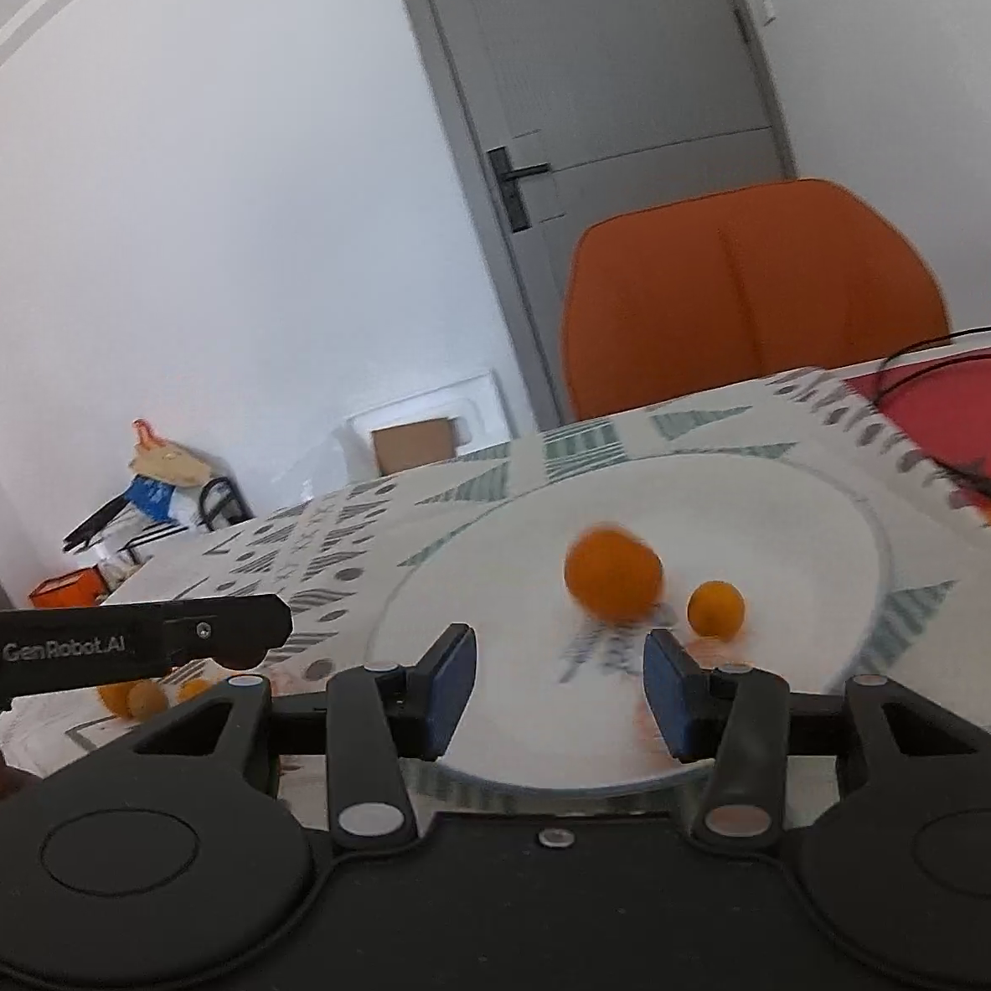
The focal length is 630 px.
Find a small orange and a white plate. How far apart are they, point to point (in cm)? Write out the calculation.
Small orange: at (717, 608), depth ≈ 22.3 cm
White plate: at (554, 718), depth ≈ 22.7 cm
Offset across the image ≈ 7.4 cm
Depth offset = 22.7 - 22.3 = 0.4 cm
Distance = √(offset across the image² + depth offset²) = √(7.4² + 0.4²) = 7.4 cm
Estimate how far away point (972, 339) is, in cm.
48.4
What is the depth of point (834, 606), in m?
0.20
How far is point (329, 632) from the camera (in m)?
0.33
